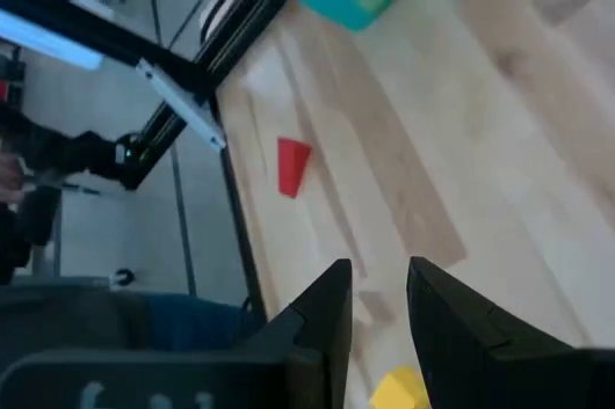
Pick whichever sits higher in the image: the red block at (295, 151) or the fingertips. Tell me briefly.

In the image, the red block at (295, 151) appears higher than the fingertips.

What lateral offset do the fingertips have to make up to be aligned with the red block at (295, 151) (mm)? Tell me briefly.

Maybe 62 mm left.

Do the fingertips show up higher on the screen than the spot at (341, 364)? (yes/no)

Yes.

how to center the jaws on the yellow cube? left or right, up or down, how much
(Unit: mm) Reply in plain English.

Needs 30 mm right and 161 mm down to point at the yellow cube.

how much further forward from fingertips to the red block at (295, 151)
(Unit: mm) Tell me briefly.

Approximately 302 mm.

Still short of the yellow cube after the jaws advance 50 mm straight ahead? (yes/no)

yes

